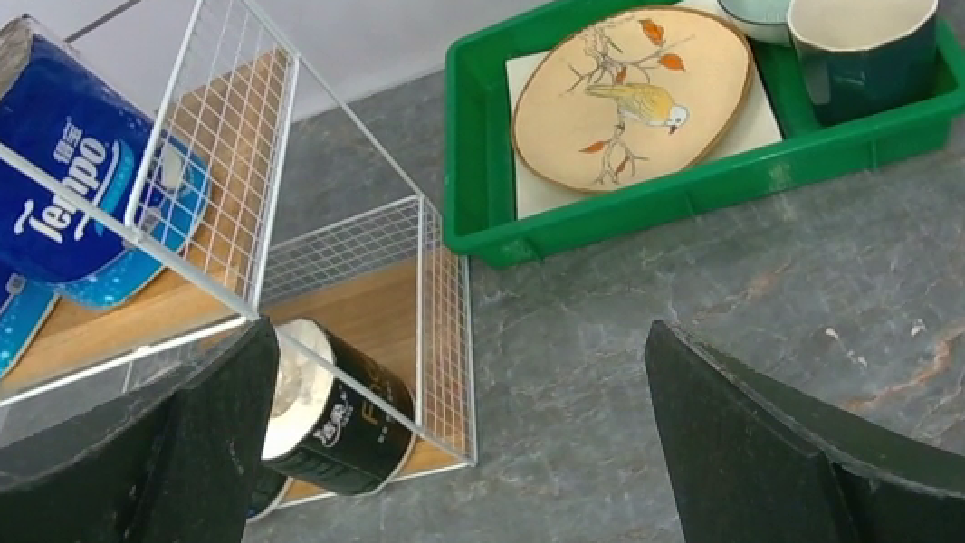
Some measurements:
Measured at the fingertips, my distance to the cup at 860,19 is 16.2 inches.
